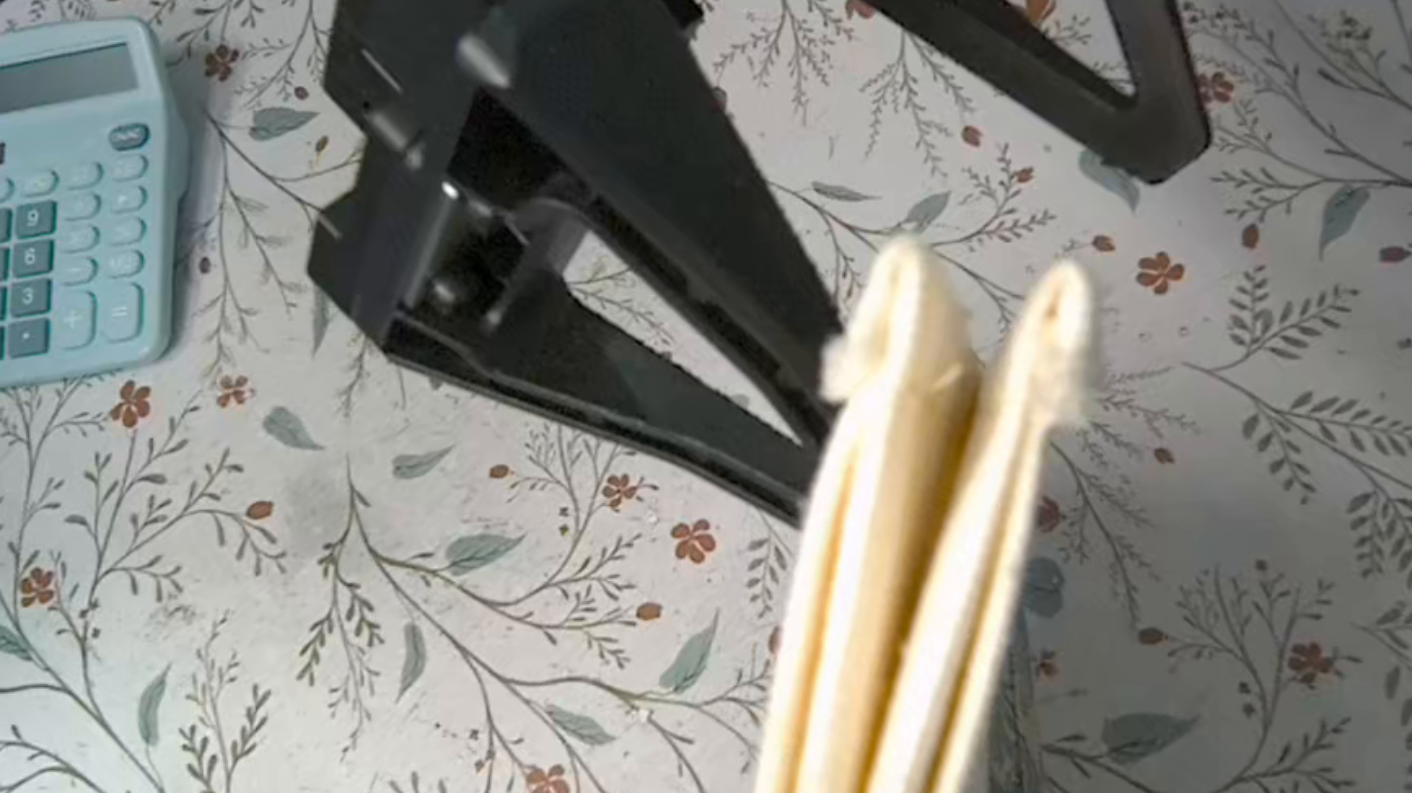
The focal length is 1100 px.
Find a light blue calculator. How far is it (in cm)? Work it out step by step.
Position in the image: (57, 168)
Edge pixels: (42, 26), (55, 379)
Apparent span = √((55 − 42)² + (379 − 26)²) = 353 px
Actual span ≈ 14.8 cm
Distance from the camera = focal length × actual span ÷ apparent span = 1100 × 14.8 ÷ 353 = 46.1 cm
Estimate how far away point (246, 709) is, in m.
0.41
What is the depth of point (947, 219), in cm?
43.5
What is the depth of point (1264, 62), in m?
0.44
